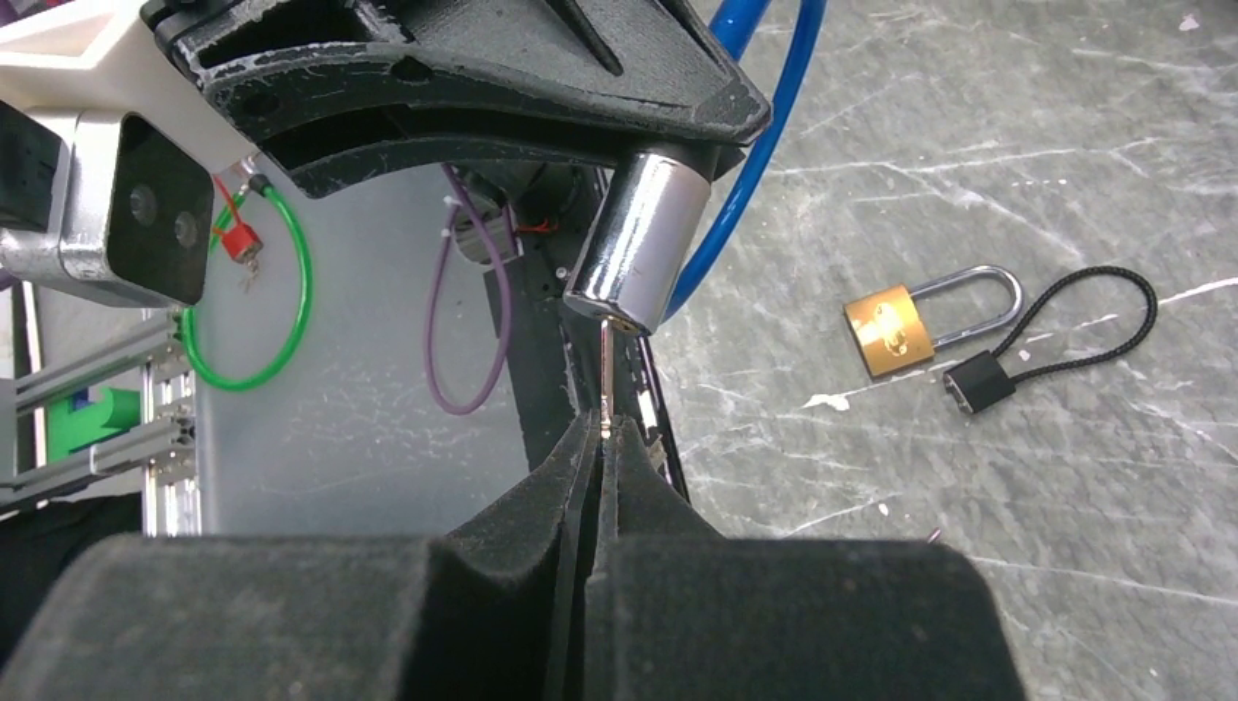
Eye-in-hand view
Centered and lined up on top of the chrome cylinder @ 634,254, would the brass padlock @ 895,342 extend past both ends of it? Format: JSON
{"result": "yes"}
Which would be harder to squeeze onto a nearly full shelf, the chrome cylinder @ 634,254 or the brass padlock @ 895,342? Format: JSON
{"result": "the brass padlock"}
Would the brass padlock @ 895,342 be left of centre in a horizontally flipped copy of this image? Format: JSON
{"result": "yes"}
Viewed from the camera, which direction does the chrome cylinder @ 634,254 move if it trades places with the brass padlock @ 895,342: left or right? Format: JSON
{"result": "right"}
Sorting objects by depth in ascending order, with depth measured from the camera, which comes last, the chrome cylinder @ 634,254 or the brass padlock @ 895,342? Format: JSON
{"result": "the brass padlock"}
